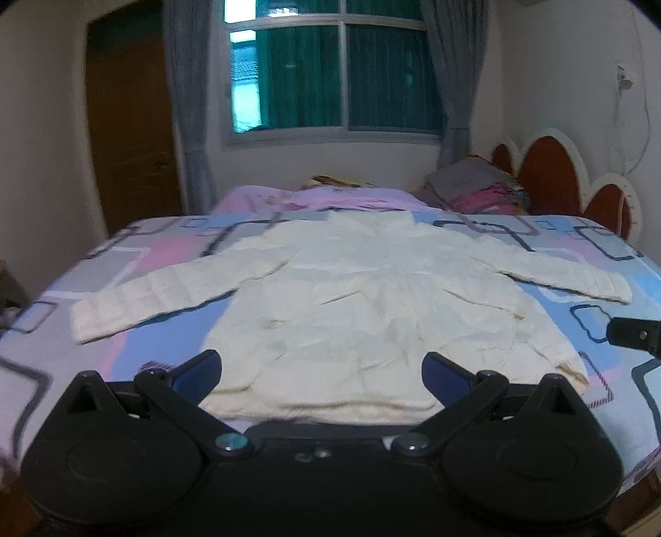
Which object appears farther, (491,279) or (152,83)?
(152,83)

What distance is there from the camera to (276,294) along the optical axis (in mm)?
483

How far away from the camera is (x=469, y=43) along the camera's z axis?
1502 millimetres

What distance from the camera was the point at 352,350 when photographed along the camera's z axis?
0.36 meters

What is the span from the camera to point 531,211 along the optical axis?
154.3 centimetres

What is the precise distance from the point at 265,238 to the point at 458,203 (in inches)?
50.22

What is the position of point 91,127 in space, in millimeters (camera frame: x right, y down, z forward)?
(-1845, -1214, 1656)

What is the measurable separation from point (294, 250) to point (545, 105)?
1833 millimetres

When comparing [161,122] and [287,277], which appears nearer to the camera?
[287,277]

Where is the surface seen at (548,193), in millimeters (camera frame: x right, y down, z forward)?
(1271, -503, 1369)

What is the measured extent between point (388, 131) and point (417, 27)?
87.6cm

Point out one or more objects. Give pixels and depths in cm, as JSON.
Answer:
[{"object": "cream jacket", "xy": [372, 297], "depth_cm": 46.1}]

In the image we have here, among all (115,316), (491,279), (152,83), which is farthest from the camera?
(152,83)

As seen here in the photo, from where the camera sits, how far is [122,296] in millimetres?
475

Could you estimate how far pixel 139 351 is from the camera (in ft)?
1.25

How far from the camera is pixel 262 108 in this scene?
6.126ft

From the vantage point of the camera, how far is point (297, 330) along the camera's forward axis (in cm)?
40.4

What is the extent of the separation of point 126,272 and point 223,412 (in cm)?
46.1
